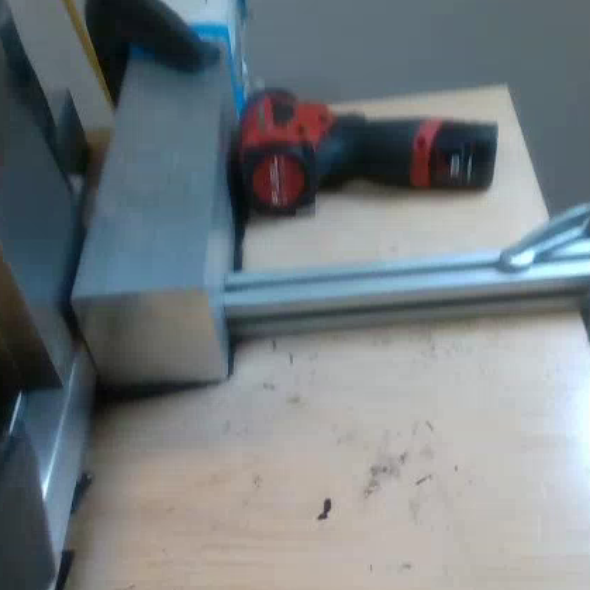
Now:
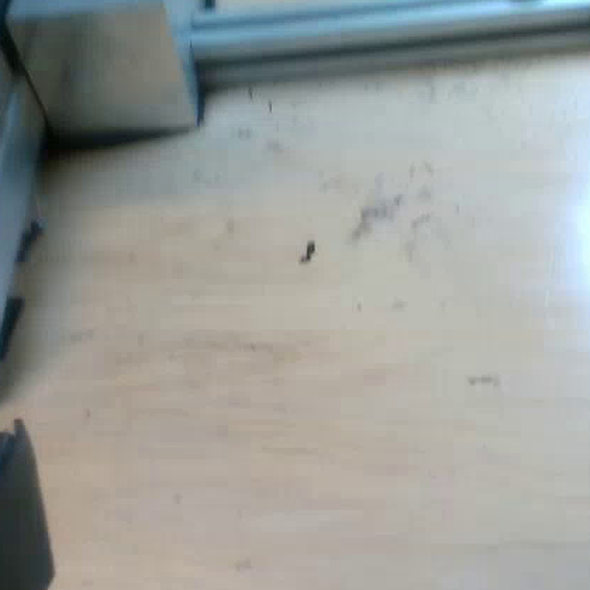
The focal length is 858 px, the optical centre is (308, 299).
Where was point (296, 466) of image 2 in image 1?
out of view
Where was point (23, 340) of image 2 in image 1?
out of view
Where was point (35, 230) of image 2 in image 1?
[85, 481]
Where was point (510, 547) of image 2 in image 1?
out of view
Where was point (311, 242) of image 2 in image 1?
[328, 499]
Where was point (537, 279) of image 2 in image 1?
[528, 543]
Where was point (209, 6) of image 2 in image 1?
[238, 263]
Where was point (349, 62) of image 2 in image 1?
[360, 319]
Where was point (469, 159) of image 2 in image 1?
[466, 419]
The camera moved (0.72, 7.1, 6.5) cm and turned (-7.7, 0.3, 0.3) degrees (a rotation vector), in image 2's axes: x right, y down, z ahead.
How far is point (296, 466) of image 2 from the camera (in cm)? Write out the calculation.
In image 1: out of view, so can't triangulate
Depth: about 33.5 cm
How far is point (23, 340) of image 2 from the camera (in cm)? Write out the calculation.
In image 1: out of view, so can't triangulate
Depth: about 39.0 cm
